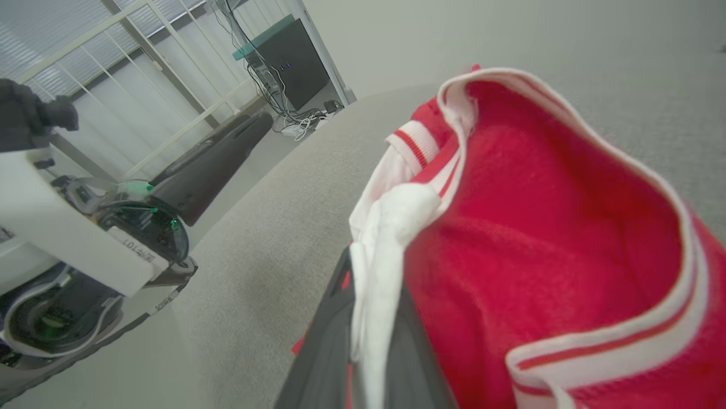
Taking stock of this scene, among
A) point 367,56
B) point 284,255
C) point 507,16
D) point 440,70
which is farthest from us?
point 367,56

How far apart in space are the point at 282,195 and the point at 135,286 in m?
0.26

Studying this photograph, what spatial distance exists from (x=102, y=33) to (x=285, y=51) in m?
1.39

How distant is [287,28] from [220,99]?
1200mm

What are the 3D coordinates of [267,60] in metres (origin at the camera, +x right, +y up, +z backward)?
(-0.649, 1.155, -1.930)

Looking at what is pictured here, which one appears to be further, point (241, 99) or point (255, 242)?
point (241, 99)

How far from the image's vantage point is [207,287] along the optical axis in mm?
329

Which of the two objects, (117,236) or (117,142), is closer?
(117,236)

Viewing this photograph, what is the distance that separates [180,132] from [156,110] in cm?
25.6

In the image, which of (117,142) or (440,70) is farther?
(117,142)

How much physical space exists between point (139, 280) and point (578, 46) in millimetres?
738

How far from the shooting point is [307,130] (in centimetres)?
175.2

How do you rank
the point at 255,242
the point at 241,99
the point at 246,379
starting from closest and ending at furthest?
the point at 246,379
the point at 255,242
the point at 241,99

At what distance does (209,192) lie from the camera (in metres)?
0.15

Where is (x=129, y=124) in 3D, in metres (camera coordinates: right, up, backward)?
(-2.057, 0.908, -2.433)

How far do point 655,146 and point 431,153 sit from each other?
0.17 metres

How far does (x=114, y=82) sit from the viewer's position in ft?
7.35

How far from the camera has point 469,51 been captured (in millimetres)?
658

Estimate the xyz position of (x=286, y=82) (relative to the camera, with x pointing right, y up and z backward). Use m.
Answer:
(-0.555, 1.063, -2.057)

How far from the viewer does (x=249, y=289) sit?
0.918 ft

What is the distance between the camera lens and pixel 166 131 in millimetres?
2607

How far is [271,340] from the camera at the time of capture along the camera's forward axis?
0.726 ft

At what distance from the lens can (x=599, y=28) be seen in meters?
0.47
